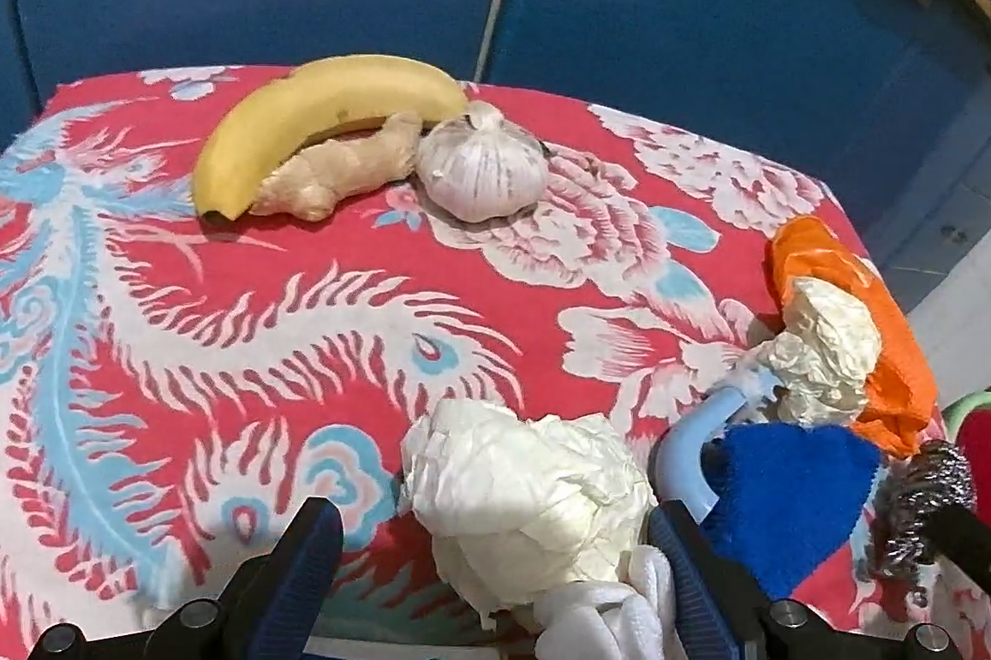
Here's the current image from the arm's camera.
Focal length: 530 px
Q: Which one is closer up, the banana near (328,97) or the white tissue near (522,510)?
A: The white tissue.
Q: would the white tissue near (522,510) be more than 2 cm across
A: Yes.
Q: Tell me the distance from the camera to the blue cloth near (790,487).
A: Approx. 14.8 cm.
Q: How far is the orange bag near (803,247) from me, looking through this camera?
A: Approx. 23.7 cm.
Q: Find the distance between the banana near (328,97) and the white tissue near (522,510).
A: Approx. 20.0 cm.
